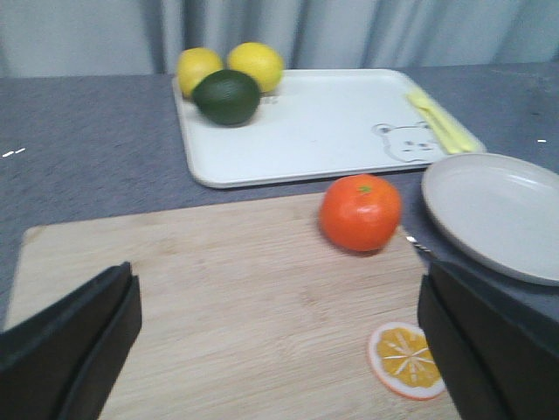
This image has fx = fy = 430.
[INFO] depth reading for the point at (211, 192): 17.6 inches
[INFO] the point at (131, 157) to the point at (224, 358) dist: 10.6 inches
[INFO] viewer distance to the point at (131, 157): 18.7 inches
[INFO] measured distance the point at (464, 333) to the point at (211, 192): 14.8 inches
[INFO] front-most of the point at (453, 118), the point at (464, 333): The point at (464, 333)
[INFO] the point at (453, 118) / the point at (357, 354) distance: 18.1 inches
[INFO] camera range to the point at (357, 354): 12.1 inches
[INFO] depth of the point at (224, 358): 11.5 inches
